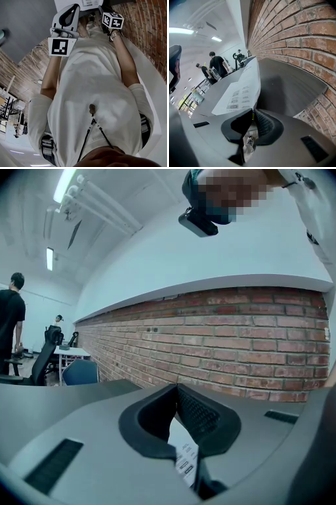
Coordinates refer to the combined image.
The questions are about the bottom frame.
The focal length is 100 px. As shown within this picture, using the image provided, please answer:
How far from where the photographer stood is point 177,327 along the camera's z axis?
62.9 cm

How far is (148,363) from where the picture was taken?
715 mm

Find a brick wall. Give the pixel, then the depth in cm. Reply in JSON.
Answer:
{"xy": [229, 340], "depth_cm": 45.1}

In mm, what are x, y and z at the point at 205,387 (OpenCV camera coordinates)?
(198, 272, 476)

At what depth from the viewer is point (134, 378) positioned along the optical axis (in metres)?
0.78

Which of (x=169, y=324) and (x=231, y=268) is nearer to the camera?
(x=231, y=268)

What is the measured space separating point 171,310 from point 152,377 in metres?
0.49

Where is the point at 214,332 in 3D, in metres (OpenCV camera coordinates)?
(0.249, -0.026, 0.500)

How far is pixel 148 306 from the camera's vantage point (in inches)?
32.08

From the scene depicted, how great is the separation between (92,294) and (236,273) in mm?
2384

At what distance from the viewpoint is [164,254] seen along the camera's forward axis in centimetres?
62.1

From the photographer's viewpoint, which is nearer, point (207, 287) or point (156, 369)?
point (207, 287)

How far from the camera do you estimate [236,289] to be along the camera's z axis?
452 mm

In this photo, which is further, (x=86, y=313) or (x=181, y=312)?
(x=86, y=313)

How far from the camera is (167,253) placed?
609 millimetres

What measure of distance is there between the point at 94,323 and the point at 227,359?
83.13 inches

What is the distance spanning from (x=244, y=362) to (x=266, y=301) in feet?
1.15

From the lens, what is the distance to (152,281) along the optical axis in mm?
634
